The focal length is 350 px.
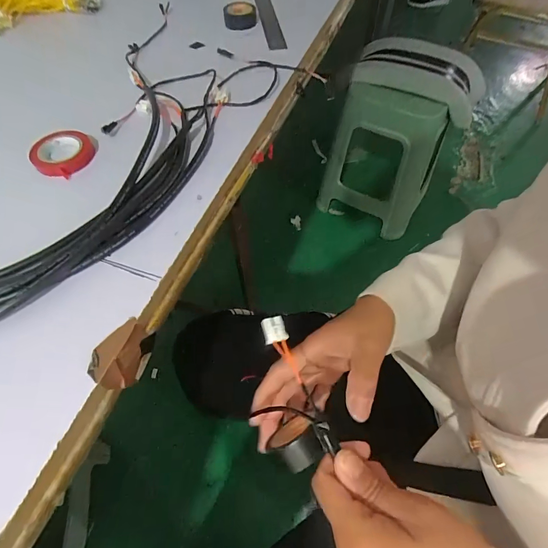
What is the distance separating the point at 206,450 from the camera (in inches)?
33.08

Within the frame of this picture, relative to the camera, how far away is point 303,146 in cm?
127.9

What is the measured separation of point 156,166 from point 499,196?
1.493 metres

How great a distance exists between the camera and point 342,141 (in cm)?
107.2

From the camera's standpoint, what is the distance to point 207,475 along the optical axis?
84.5cm

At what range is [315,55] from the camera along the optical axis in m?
0.490

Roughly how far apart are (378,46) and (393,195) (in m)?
0.444

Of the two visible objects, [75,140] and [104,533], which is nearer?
[75,140]

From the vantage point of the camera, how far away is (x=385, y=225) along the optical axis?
132.3 centimetres

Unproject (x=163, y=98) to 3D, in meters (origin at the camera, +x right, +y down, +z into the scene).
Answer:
(-0.131, -0.208, 0.412)

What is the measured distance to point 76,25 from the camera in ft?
1.883

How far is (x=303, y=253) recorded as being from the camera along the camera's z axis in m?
1.430

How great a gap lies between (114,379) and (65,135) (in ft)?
0.902

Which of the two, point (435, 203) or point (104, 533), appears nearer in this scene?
point (104, 533)

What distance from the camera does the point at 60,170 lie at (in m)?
0.344

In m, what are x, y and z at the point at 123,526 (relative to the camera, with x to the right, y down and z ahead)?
(-0.338, 0.567, 0.781)

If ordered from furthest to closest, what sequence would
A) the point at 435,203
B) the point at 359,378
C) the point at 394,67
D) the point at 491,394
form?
the point at 435,203 > the point at 394,67 > the point at 359,378 > the point at 491,394

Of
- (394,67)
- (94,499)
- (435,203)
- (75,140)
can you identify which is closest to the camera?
(75,140)

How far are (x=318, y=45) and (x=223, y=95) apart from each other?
0.190 meters

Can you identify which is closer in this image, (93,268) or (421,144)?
(93,268)

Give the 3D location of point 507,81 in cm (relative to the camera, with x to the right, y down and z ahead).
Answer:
(118.0, -97.4, 175.5)

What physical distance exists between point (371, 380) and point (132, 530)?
0.829 meters

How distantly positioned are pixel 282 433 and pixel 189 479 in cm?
70.7
